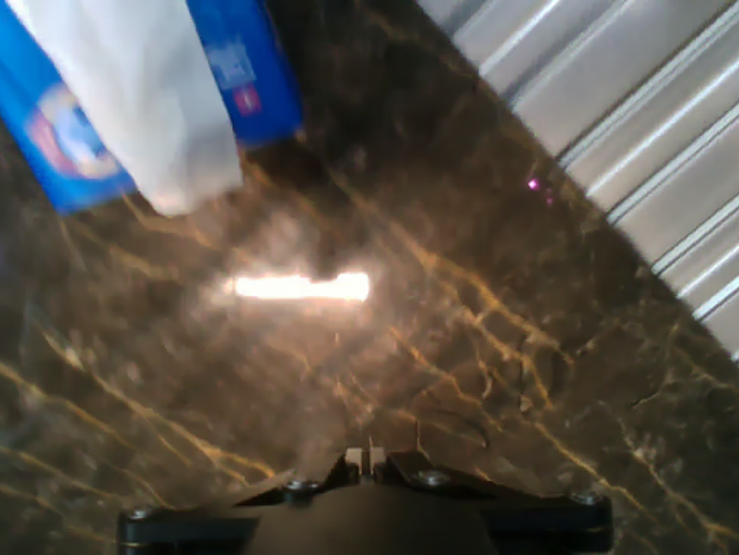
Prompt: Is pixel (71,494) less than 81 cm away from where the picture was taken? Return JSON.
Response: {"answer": true}

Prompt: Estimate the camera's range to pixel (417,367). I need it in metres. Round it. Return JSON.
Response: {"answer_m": 0.34}

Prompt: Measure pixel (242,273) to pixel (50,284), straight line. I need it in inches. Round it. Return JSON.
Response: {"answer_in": 3}

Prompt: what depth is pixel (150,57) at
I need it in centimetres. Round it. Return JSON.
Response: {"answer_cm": 22}

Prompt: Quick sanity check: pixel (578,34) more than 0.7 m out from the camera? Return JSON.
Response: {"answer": false}

